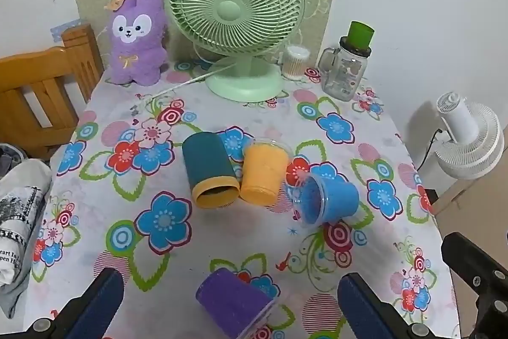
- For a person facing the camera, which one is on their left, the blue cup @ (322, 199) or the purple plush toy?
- The blue cup
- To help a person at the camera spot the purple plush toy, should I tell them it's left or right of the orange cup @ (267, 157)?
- Left
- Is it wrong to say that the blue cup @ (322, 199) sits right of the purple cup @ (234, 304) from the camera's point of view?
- No
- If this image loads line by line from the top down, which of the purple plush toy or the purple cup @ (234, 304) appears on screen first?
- The purple plush toy
